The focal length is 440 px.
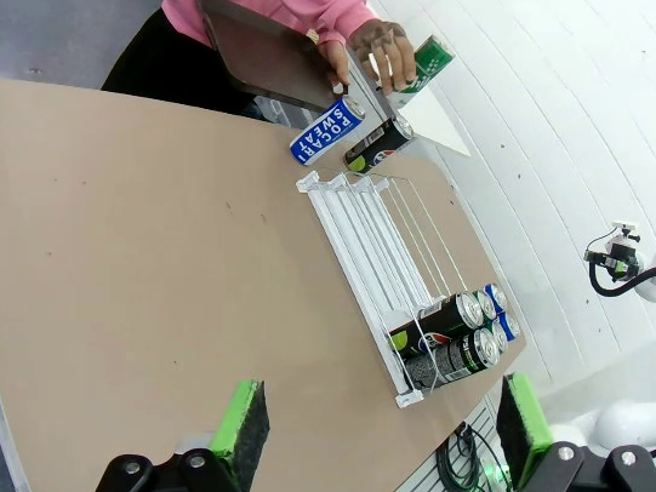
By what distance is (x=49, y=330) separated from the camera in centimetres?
32.1

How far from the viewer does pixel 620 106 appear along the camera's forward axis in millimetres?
1642

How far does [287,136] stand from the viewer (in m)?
0.745

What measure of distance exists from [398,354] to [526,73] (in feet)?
6.110

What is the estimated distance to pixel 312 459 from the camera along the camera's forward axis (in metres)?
0.452

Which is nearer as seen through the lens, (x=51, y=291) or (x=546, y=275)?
(x=51, y=291)

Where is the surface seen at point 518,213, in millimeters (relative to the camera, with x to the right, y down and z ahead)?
(922, -162, 1986)

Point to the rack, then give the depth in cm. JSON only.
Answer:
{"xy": [374, 239], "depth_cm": 76.7}

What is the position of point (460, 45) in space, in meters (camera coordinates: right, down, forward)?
(0.705, -1.079, 2.110)

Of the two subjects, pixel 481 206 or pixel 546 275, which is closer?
pixel 546 275

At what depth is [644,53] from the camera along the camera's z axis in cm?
153.2

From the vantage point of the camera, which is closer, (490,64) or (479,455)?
(479,455)

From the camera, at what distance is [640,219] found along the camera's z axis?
1.620 m

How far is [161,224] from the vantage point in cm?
46.6

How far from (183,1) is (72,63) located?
1.238 m

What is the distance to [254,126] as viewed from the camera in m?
0.686

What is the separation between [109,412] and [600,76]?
87.38 inches

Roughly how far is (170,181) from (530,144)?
188.9cm
